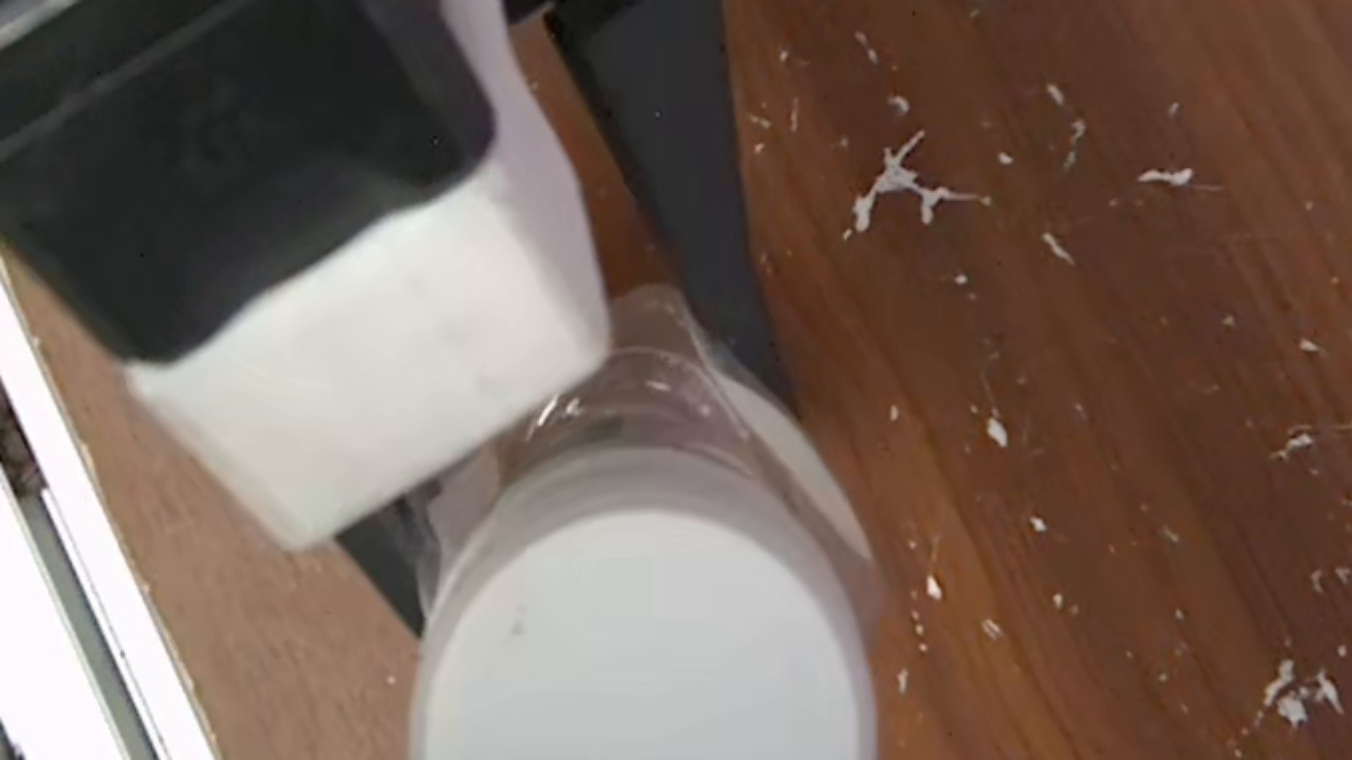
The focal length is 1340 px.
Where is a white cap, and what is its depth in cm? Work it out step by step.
Pixel: (650, 662)
Opposite edges: (418, 695), (873, 752)
Apparent size = sqrt((873 - 418)**2 + (752 - 695)**2) = 459 px
Real size ~ 3.7 cm
Depth = focal length * real size / apparent size = 1340 * 3.7 / 459 = 10.8 cm
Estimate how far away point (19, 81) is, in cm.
8.4
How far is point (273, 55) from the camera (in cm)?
8.8
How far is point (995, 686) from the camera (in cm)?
32.3
